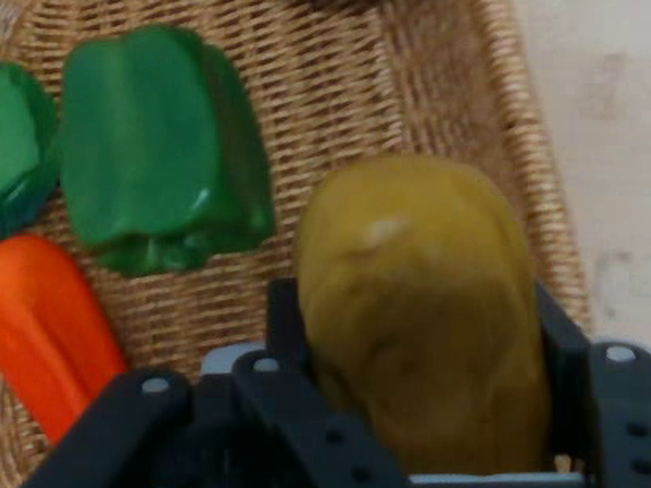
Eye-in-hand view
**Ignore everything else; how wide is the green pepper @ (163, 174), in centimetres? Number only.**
7.2

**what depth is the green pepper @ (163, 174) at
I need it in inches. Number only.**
11.8

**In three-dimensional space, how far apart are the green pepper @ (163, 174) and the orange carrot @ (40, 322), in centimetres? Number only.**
7.5

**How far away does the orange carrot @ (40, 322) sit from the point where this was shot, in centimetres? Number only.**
33.2

